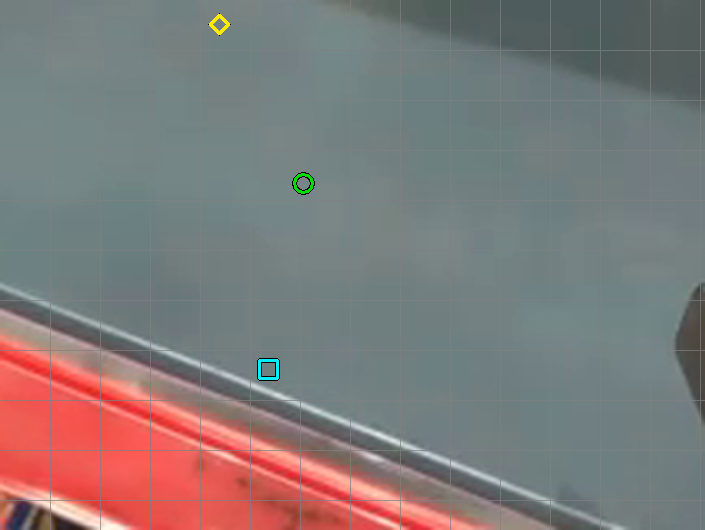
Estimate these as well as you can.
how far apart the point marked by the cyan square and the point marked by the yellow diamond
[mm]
Estimated: 133 millimeters.
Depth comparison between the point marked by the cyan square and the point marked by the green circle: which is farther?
The farther one is the point marked by the green circle.
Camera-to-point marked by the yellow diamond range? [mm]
That's 340 millimeters.
